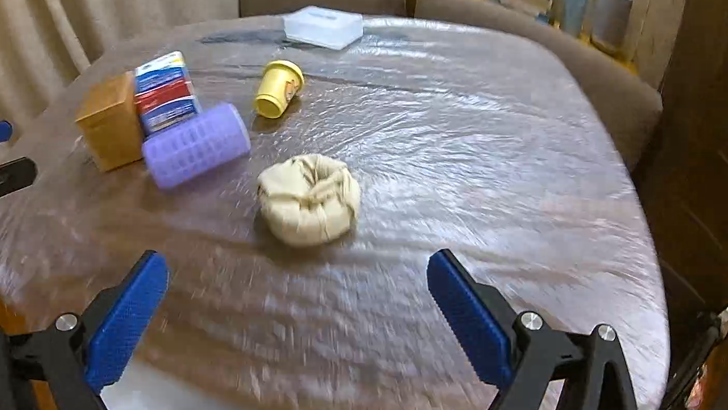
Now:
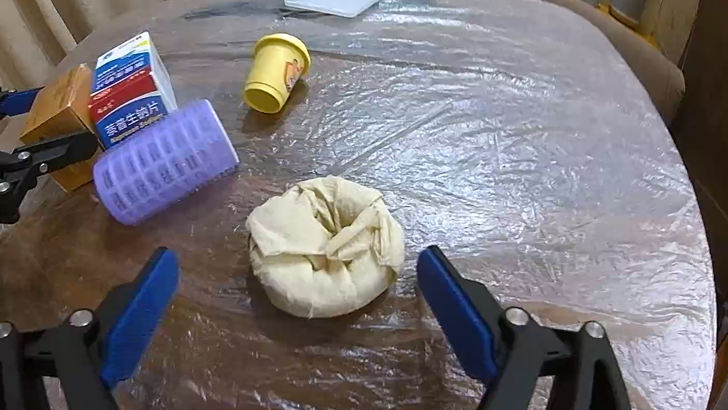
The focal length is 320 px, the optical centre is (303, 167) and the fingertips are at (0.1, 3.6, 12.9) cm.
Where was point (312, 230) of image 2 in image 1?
[300, 183]
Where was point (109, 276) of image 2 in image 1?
[147, 227]
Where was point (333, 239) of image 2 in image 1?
[313, 188]
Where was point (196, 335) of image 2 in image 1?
[215, 260]
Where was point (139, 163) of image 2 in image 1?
[181, 142]
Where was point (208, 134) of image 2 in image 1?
[230, 127]
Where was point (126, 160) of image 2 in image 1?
[170, 140]
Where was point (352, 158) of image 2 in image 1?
[330, 149]
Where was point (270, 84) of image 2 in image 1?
[274, 96]
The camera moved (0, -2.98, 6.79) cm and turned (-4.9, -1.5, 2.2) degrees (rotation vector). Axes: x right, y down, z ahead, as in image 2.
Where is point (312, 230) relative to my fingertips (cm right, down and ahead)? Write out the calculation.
In image 1: (300, 183)
Lens distortion: small
Without the rotation = (300, 183) rotated by (4.9, 1.5, -2.2) degrees = (308, 156)
Disparity in y = 156 - 230 = -74 px
Pixels from centre = 156 - 167 = -11 px
Depth = (focal length * move down - pixels from centre * move ahead) / disparity = (320 * (-2.98) - (-11) * 6.79) / (-74) = (-953.6 - (-74.69)) / (-74) = -878.91 / (-74) = 11.9 cm
Right of the camera = (x - centre x) * depth / focal length = (312 - 303) * 11.9 / 320 = 0.3 cm
Down from the camera = (y - centre y) * depth / focal length = (230 - 167) * 11.9 / 320 = 2.3 cm
Offset = (right, down, depth) - fingertips = (0.3, 2.3, 11.9) - (0.1, 3.6, 12.9) = (0.2, -1.3, -1.0) cm
Between the fingers? maybe
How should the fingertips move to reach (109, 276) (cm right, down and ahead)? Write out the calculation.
In image 1: (147, 227)
Lens distortion: too large to triangulate
Depth ≈ 14.1 cm
Right of the camera ≈ -10.4 cm
Down from the camera ≈ 5.9 cm
Offset = (right, down, depth) - fingertips = (-10.4, 5.9, 14.1) - (0.1, 3.6, 12.9) = (-10.5, 2.3, 1.2) cm
Between the fingers? no
